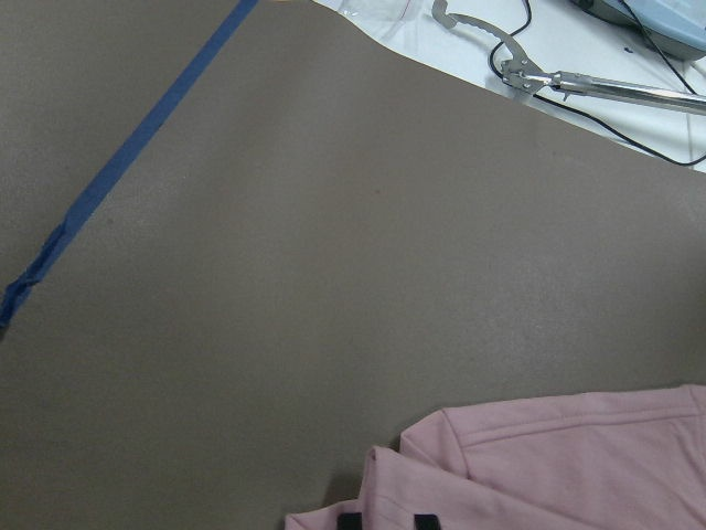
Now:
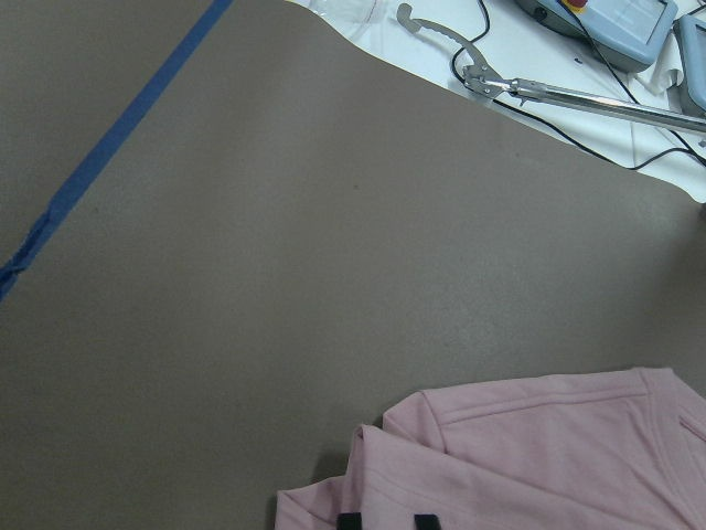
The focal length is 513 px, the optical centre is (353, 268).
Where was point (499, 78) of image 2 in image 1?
[540, 72]
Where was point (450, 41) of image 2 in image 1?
[488, 35]
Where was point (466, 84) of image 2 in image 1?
[504, 79]
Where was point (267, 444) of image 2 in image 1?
[276, 464]
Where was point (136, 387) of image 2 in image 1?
[144, 402]
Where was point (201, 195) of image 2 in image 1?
[216, 204]
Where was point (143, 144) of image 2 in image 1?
[160, 152]
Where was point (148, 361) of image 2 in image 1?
[157, 375]
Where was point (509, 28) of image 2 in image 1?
[552, 18]
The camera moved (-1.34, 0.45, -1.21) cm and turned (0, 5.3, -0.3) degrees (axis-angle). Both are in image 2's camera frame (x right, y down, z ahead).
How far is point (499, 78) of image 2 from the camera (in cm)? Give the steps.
Match in image 1: (540, 72)
Lens distortion: small
Without the rotation = (540, 72) rotated by (0, -5.3, 0.3) degrees = (489, 78)
Disparity in x = 489 - 499 = -10 px
Pixels from centre = 489 - 353 = 136 px
Depth = (focal length · move right - pixels from centre · move ahead) / disparity = (513 · (-1.34) - 136 · (-1.21)) / (-10) = (-687.42 - (-164.56)) / (-10) = -522.86 / (-10) = 52.3 cm
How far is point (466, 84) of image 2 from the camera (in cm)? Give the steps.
Match in image 1: (504, 79)
Lens distortion: small
Without the rotation = (504, 79) rotated by (0, -5.3, 0.3) degrees = (455, 84)
Disparity in x = 455 - 466 = -11 px
Pixels from centre = 455 - 353 = 102 px
Depth = (focal length · move right - pixels from centre · move ahead) / disparity = (513 · (-1.34) - 102 · (-1.21)) / (-11) = (-687.42 - (-123.42)) / (-11) = -564 / (-11) = 51.3 cm
